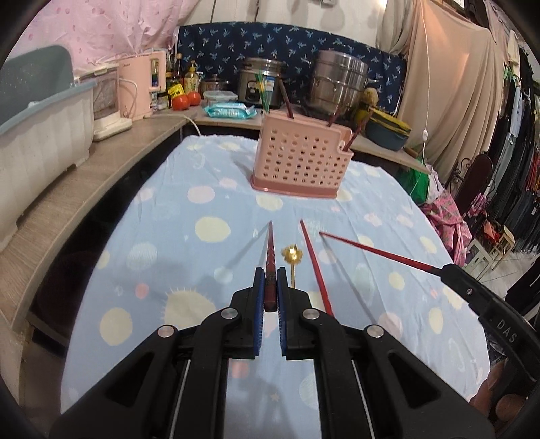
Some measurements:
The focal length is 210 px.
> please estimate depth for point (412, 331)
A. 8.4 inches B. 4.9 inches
A.
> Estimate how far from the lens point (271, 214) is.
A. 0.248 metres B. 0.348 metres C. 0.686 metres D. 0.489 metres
B.
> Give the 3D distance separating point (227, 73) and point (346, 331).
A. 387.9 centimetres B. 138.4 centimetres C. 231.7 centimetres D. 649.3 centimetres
B.
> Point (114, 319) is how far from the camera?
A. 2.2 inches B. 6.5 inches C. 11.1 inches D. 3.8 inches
B.
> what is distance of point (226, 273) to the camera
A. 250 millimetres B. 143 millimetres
A.
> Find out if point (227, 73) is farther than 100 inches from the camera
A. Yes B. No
B.
